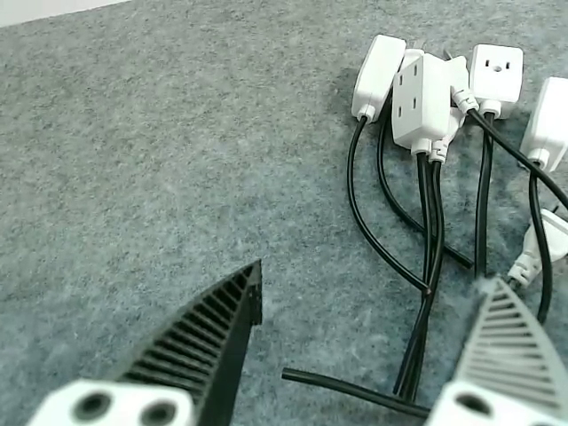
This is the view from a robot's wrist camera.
which one closer to camera, the point at (269, 140) or the point at (296, 284)?
the point at (296, 284)
which one closer to camera, the point at (229, 153) or the point at (561, 113)?
the point at (561, 113)
which one closer to camera, the point at (323, 304) or the point at (447, 183)?
the point at (323, 304)
Distance, the point at (447, 183) to the point at (149, 174) (millimeters)?
180 millimetres
Next, the distance between the point at (229, 153) and the point at (323, 304). Answer in millimeters.
117 millimetres
Depth of the point at (149, 174) from the viewer (millimeters)?
255 millimetres
Estimate the real-world distance between the point at (269, 140) and the point at (561, 113). Answer in millimeters.
161 millimetres
